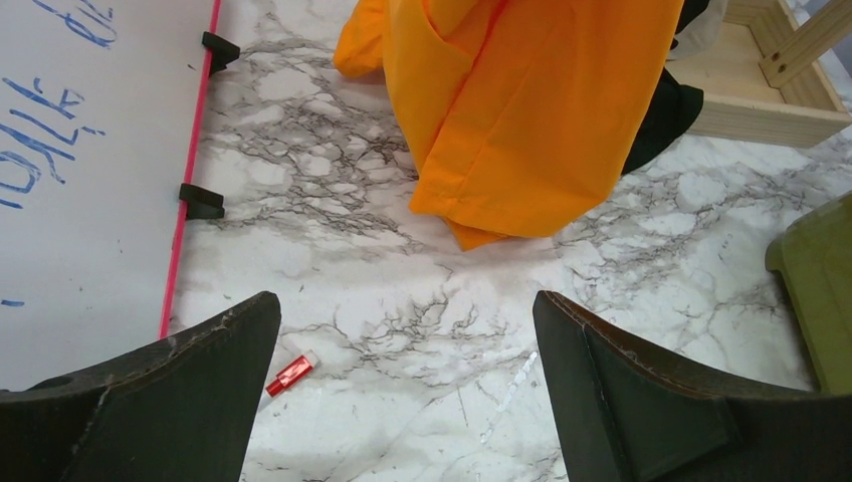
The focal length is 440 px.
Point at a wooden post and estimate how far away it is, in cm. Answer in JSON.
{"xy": [824, 30], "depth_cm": 53.9}
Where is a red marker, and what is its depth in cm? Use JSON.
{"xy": [302, 366], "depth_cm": 31.4}
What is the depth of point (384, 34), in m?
0.28
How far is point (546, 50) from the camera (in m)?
0.24
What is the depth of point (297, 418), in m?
0.31
